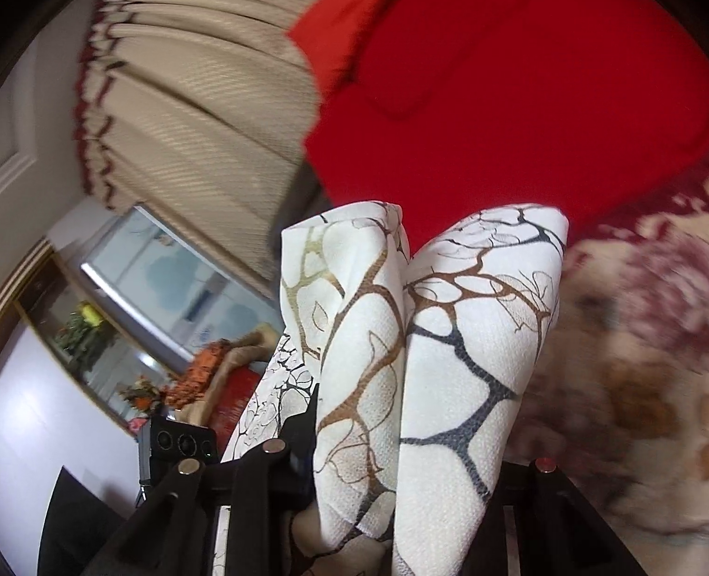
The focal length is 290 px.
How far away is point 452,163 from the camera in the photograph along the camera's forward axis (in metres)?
0.40

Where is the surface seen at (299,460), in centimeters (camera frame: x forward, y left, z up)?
(7.3, 1.7, -5.0)

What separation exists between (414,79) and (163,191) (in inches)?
51.18

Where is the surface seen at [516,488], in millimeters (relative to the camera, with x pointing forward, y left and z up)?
(58, -47, -56)

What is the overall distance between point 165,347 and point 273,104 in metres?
1.10

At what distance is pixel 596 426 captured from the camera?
0.379 feet

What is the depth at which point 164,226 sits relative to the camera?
123.5 centimetres

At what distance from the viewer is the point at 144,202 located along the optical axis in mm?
1221

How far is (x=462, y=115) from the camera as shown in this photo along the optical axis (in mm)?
353

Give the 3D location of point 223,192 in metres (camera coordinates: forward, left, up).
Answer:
(1.056, 0.538, 0.404)

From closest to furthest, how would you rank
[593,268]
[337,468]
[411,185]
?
[337,468] → [593,268] → [411,185]

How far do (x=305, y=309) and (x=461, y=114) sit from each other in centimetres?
41.2

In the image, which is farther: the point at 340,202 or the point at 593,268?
the point at 340,202

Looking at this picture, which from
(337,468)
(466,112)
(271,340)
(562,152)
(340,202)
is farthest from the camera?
(271,340)

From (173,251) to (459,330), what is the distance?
1494 mm

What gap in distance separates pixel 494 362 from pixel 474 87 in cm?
43.1

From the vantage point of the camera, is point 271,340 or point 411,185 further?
point 271,340

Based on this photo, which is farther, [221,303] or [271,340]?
[221,303]

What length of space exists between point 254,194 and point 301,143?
1.010 ft

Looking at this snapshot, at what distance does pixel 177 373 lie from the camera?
1250mm

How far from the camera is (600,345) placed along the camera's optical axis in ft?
0.48

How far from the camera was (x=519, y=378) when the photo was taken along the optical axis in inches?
2.31

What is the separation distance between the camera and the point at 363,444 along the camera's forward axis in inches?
2.47
